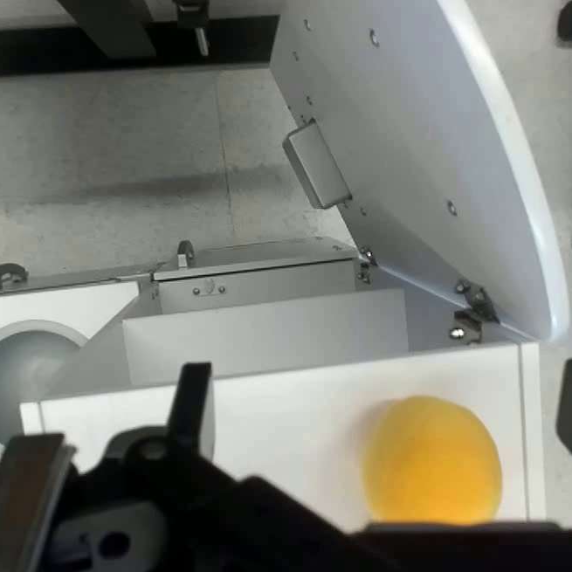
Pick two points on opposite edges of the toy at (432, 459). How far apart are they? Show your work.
Real size ~ 6.1 cm
Edge pixels: (360, 459), (499, 459)
Apparent size = 499 - 360 = 139 px
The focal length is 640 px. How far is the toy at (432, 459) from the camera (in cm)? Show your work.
Distance = focal length * real size / apparent size = 640 * 6.1 / 139 = 28.1 cm
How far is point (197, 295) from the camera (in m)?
0.775
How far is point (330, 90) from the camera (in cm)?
49.5
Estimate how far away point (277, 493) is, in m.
0.095
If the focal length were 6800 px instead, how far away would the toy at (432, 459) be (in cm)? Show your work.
Distance = focal length * real size / apparent size = 6800 * 6.1 / 139 = 298.4 cm
